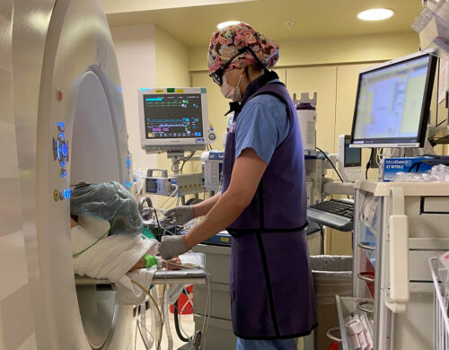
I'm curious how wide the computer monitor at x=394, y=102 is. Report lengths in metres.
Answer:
0.432 metres
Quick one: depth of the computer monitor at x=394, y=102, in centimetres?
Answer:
202.3 centimetres
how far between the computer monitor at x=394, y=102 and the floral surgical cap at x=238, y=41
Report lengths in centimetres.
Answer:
67.8 centimetres
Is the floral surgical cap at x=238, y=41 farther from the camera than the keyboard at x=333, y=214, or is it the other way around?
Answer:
The keyboard
